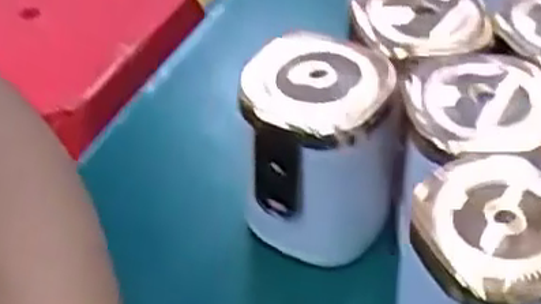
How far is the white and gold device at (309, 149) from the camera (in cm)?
35.9
